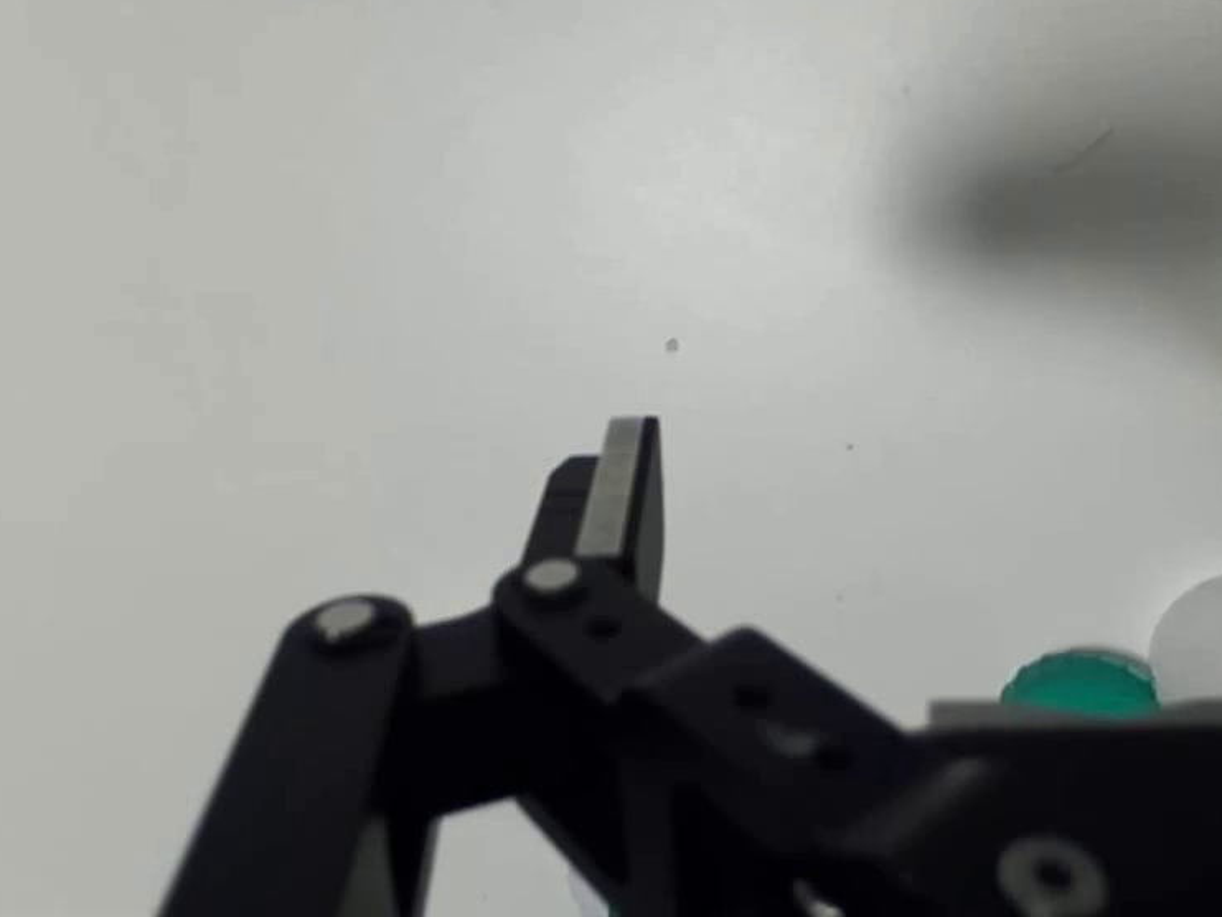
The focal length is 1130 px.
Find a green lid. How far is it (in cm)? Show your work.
Pixel: (1077, 680)
Opposite edges: (1008, 684), (1151, 684)
Size in the image = 1151 - 1008 = 143 px
Actual size: about 3.0 cm
Depth = focal length * actual size / size in the image = 1130 * 3.0 / 143 = 23.7 cm
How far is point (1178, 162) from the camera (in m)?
0.208
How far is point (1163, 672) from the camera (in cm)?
23.7
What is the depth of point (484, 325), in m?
0.263
